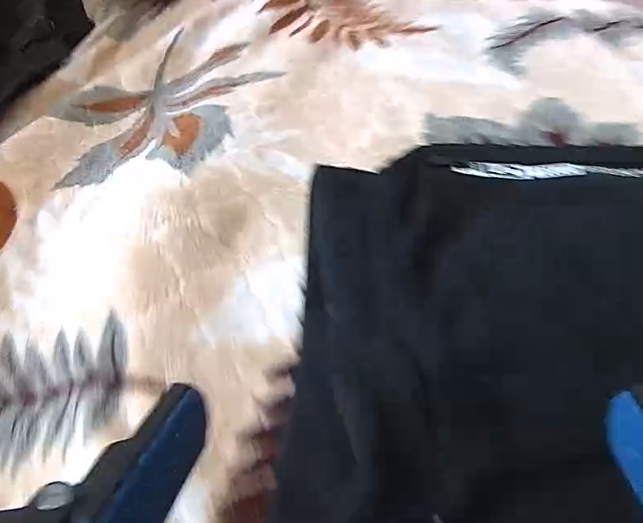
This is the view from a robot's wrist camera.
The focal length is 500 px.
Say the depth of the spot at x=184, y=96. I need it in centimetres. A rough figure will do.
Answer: 32 cm or so.
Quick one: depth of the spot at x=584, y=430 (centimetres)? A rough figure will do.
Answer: It's roughly 17 cm from the lens.
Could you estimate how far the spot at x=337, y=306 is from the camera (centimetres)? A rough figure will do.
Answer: About 22 cm from the camera.
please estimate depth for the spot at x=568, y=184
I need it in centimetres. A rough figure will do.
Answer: Approximately 26 cm.
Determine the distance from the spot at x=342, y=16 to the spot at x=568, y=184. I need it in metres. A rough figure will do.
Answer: I'd say 0.23 m.
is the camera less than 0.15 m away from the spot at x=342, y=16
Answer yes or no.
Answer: no
